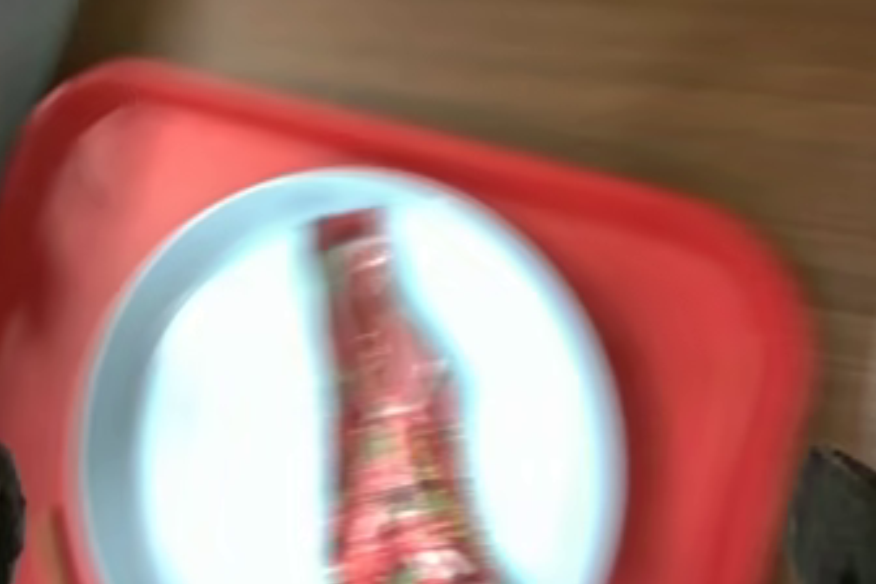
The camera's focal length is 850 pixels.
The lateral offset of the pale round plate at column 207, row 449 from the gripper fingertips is 7.0 cm to the left.
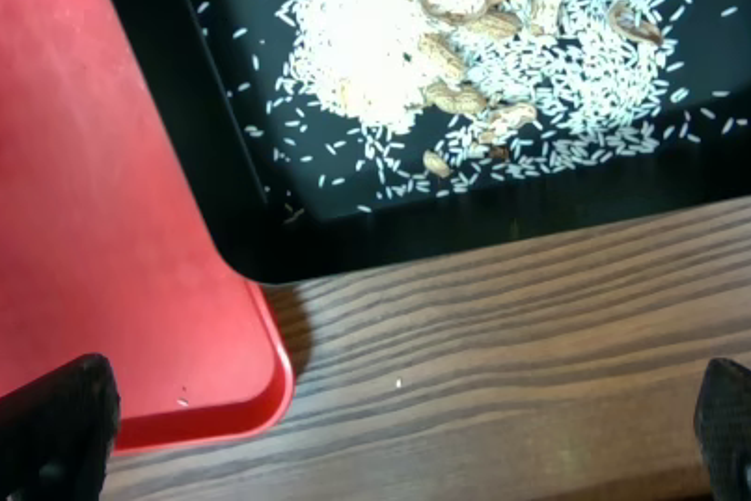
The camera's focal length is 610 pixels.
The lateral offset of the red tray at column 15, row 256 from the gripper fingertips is 21.6 cm to the left.
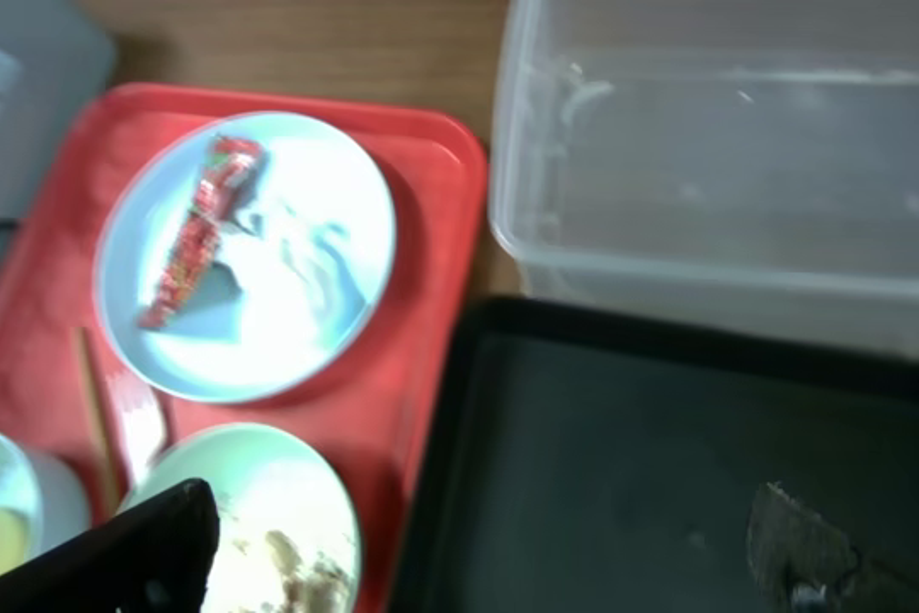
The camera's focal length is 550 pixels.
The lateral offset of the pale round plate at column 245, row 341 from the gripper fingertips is 13.9 cm to the left.
